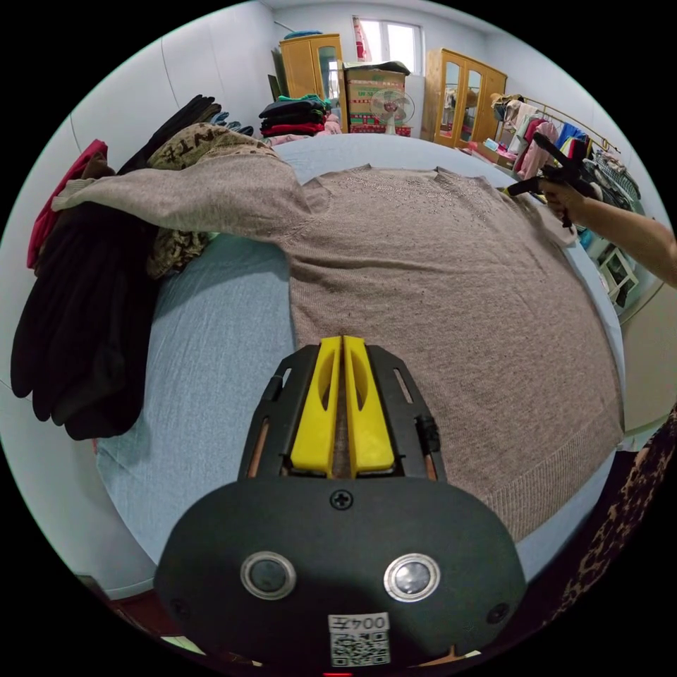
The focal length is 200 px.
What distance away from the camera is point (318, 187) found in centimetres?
29.5

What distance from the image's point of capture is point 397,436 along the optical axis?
2.67 inches

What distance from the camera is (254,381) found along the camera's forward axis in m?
0.17

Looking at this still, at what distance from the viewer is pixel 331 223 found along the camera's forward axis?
23.3 centimetres

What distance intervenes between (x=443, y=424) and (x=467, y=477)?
5.1 centimetres

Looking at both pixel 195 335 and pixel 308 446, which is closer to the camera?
pixel 308 446

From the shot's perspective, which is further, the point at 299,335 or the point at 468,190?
the point at 468,190

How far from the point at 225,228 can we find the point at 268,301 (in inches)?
4.38

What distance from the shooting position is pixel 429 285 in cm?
19.3

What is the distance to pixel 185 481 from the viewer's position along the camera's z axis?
0.13 m

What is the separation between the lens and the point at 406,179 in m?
0.30

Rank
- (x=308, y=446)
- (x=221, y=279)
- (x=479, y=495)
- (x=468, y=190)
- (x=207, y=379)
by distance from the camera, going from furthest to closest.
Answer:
(x=468, y=190), (x=221, y=279), (x=207, y=379), (x=479, y=495), (x=308, y=446)

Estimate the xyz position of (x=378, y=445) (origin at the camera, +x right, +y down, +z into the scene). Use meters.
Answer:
(0.014, 0.037, 0.066)

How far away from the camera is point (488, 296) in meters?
0.18

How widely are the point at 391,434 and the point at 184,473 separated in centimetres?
20.4

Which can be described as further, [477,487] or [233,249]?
[233,249]

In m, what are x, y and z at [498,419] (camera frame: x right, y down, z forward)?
(0.139, 0.067, 0.134)

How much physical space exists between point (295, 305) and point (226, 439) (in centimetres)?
14.2

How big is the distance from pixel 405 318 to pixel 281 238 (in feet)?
0.54

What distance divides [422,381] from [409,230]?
199mm

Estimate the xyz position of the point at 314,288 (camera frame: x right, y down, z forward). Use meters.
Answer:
(-0.026, -0.057, 0.199)

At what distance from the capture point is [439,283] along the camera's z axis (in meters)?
0.19

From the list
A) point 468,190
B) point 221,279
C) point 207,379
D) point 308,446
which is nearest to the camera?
point 308,446
